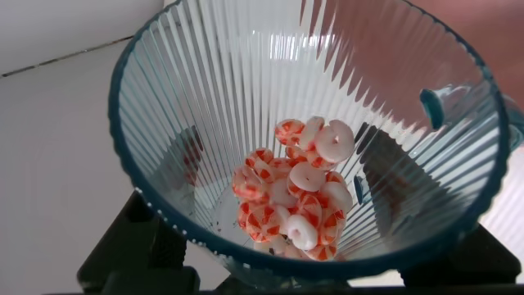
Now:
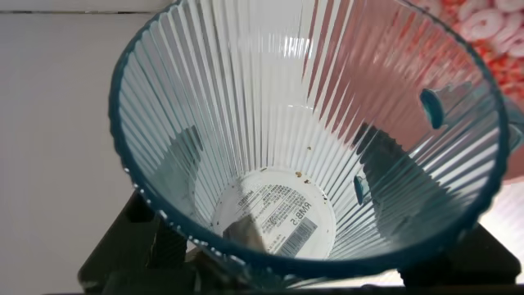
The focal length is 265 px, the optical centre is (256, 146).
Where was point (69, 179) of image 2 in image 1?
[108, 217]
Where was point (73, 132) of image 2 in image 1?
[101, 170]
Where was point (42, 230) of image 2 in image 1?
hidden
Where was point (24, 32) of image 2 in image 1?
[36, 86]
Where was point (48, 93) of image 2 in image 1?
[70, 138]
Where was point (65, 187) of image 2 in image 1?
[106, 226]
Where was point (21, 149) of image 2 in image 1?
[59, 199]
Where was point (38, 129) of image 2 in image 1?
[70, 176]
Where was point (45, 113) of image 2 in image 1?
[72, 158]
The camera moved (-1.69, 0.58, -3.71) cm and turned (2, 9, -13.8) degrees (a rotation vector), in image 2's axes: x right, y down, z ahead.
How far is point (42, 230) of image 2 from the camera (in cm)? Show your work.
Same point in image 1: hidden, so can't triangulate
Depth by eye ≈ 31.5 cm
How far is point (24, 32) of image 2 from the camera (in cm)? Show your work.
Same point in image 1: (36, 86)
Lens distortion: small
Without the rotation = (36, 86) rotated by (-2, -9, 13.8) degrees = (-17, 24)
Parallax in x = -17 - 24 = -41 px
Pixels from centre = -17 - 256 = -273 px
Depth = (focal length · move right - pixels from centre · move ahead) / parallax = (265 · (-1.69) - (-273) · (-3.71)) / (-41) = (-447.85 - 1012.83) / (-41) = -1460.68 / (-41) = 35.6 cm
